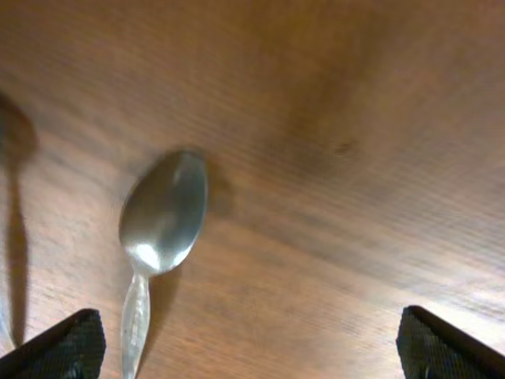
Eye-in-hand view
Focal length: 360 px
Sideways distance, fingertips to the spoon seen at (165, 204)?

left by 2.8 cm

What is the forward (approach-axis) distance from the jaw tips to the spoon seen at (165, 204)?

3.6 cm

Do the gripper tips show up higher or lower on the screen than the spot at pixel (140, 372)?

higher

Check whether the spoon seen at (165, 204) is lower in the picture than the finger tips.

no

